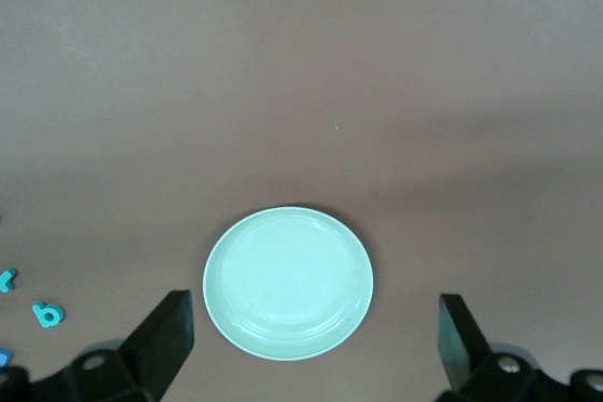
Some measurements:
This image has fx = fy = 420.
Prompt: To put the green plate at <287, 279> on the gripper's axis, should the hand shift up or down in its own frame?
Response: down

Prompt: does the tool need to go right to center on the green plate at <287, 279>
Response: No

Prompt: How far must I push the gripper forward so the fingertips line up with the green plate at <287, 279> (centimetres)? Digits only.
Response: 33.4

